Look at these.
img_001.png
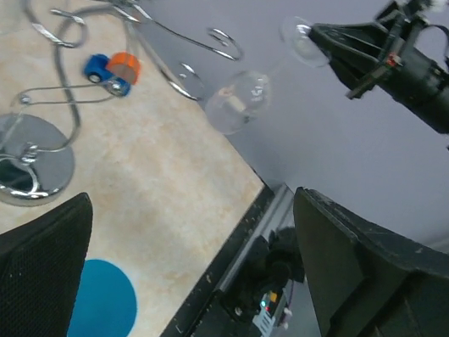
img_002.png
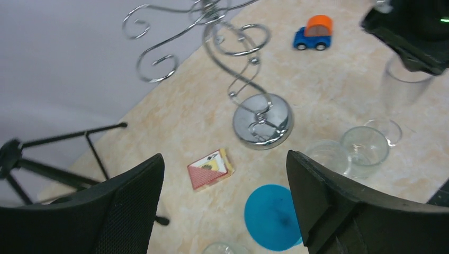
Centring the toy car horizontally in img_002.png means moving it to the left.
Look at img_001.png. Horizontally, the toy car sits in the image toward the left.
